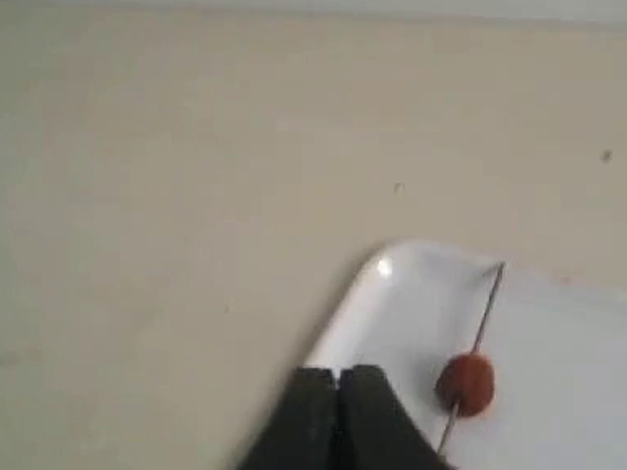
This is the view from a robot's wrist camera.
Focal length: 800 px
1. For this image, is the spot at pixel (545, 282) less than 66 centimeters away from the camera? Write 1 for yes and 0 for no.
1
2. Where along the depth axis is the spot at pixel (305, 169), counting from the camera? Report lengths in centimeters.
Roughly 54 centimeters
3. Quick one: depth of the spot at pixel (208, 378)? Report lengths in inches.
Roughly 18 inches
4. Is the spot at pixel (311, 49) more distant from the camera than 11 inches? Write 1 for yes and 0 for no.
1
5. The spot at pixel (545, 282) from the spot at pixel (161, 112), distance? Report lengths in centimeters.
Roughly 35 centimeters
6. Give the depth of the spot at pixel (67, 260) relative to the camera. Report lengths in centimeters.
Roughly 56 centimeters
